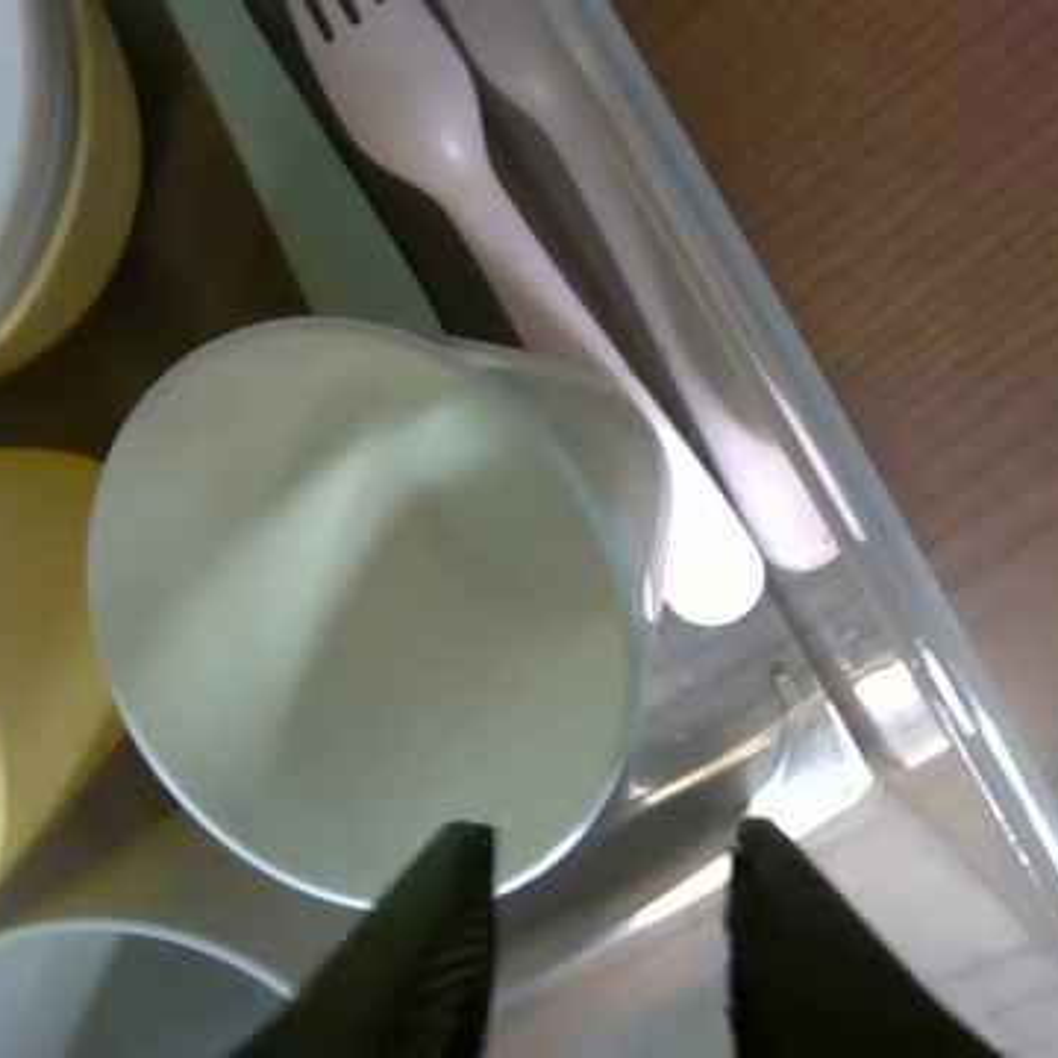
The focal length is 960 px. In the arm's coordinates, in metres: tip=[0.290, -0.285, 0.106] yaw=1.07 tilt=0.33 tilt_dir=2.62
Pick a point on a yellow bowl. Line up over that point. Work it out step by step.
Yellow bowl: at (86, 251)
Spot straight below the gripper: (580, 617)
Offset right in the image ~ -0.089 m
Offset up in the image ~ 0.072 m
Image right, in the arm's axes = (cos(yaw), sin(yaw)) = (cos(1.07), sin(1.07)) = (0.480, 0.877)
Image up, in the arm's axes = (-sin(yaw), cos(yaw)) = (-0.877, 0.480)
Move = offset right * image right + offset up * image up = -0.089 * (0.480, 0.877) + 0.072 * (-0.877, 0.480) = (-0.106, -0.043) m
Target = tip + move = (0.290, -0.285) + (-0.106, -0.043) = (0.184, -0.328) m
Length of the move = sqrt((-0.106)**2 + (-0.043)**2) = 0.114 m
Lined up already (within 0.02 m)? 0.114 >= 0.02, so no
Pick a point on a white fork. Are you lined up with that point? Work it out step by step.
White fork: at (439, 133)
Spot straight below the gripper: (580, 617)
Offset right in the image ~ -0.030 m
Offset up in the image ~ 0.100 m
Image right, in the arm's axes = (cos(yaw), sin(yaw)) = (cos(1.07), sin(1.07)) = (0.480, 0.877)
Image up, in the arm's axes = (-sin(yaw), cos(yaw)) = (-0.877, 0.480)
Move = offset right * image right + offset up * image up = -0.030 * (0.480, 0.877) + 0.100 * (-0.877, 0.480) = (-0.102, 0.022) m
Target = tip + move = (0.290, -0.285) + (-0.102, 0.022) = (0.188, -0.263) m
Length of the move = sqrt((-0.102)**2 + 0.022**2) = 0.104 m
Lined up (within 0.02 m)? 0.104 >= 0.02, so no
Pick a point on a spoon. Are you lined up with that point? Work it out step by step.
Spoon: at (771, 495)
Spot straight below the gripper: (580, 617)
Offset right in the image ~ 0.041 m
Offset up in the image ~ 0.028 m
Image right, in the arm's axes = (cos(yaw), sin(yaw)) = (cos(1.07), sin(1.07)) = (0.480, 0.877)
Image up, in the arm's axes = (-sin(yaw), cos(yaw)) = (-0.877, 0.480)
Move = offset right * image right + offset up * image up = 0.041 * (0.480, 0.877) + 0.028 * (-0.877, 0.480) = (-0.005, 0.049) m
Target = tip + move = (0.290, -0.285) + (-0.005, 0.049) = (0.285, -0.236) m
Length of the move = sqrt((-0.005)**2 + 0.049**2) = 0.049 m
Lined up (within 0.02 m)? 0.049 >= 0.02, so no
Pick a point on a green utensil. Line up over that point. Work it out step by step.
Green utensil: at (304, 207)
Spot straight below the gripper: (580, 617)
Offset right in the image ~ -0.058 m
Offset up in the image ~ 0.086 m
Image right, in the arm's axes = (cos(yaw), sin(yaw)) = (cos(1.07), sin(1.07)) = (0.480, 0.877)
Image up, in the arm's axes = (-sin(yaw), cos(yaw)) = (-0.877, 0.480)
Move = offset right * image right + offset up * image up = -0.058 * (0.480, 0.877) + 0.086 * (-0.877, 0.480) = (-0.103, -0.010) m
Target = tip + move = (0.290, -0.285) + (-0.103, -0.010) = (0.187, -0.295) m
Length of the move = sqrt((-0.103)**2 + (-0.010)**2) = 0.103 m
Lined up already (within 0.02 m)? 0.103 >= 0.02, so no
